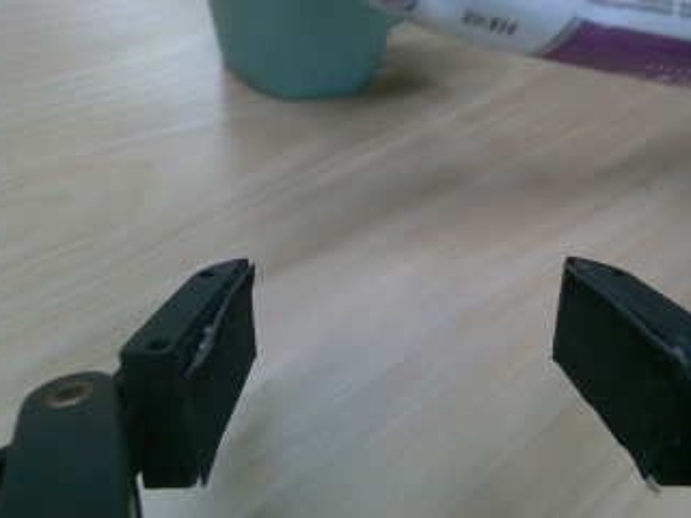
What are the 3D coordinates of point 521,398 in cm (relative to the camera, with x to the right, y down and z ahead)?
(5.2, 4.1, 13.7)

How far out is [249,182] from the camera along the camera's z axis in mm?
170

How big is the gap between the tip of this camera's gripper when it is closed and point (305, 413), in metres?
0.045

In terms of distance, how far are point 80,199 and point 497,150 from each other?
159mm

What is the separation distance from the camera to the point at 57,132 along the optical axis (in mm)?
173

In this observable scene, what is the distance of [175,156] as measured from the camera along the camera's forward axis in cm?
17.3

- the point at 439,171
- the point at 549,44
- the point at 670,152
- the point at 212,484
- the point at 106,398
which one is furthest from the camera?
the point at 670,152

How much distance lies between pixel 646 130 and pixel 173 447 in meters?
0.244

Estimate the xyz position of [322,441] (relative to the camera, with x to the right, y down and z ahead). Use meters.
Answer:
(-0.006, 0.049, 0.125)

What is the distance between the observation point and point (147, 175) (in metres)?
0.167

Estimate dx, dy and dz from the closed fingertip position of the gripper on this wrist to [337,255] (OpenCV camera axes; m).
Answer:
(-0.016, -0.009, 0.045)

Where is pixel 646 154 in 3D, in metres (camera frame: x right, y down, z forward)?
(0.138, -0.048, 0.209)

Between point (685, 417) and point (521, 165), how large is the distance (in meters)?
0.144

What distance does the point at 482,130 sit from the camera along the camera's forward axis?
0.661 feet

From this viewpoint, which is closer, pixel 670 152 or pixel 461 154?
pixel 461 154

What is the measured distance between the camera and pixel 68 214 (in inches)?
6.10

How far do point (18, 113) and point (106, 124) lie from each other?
0.032 meters

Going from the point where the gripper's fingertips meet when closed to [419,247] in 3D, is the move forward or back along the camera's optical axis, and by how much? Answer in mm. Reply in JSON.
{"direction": "forward", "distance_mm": 50}

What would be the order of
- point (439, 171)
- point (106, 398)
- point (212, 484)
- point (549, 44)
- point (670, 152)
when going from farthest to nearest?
point (670, 152)
point (439, 171)
point (549, 44)
point (212, 484)
point (106, 398)

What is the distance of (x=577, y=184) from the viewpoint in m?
0.191

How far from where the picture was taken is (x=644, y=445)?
0.231 feet

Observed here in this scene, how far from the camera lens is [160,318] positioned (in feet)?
0.246

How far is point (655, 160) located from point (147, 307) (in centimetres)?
21.8

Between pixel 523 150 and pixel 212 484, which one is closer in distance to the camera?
pixel 212 484

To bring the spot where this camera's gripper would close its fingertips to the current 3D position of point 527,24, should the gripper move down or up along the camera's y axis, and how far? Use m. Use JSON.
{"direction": "up", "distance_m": 0.078}

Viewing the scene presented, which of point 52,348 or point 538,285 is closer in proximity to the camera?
point 52,348

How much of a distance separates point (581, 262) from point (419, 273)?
0.228ft
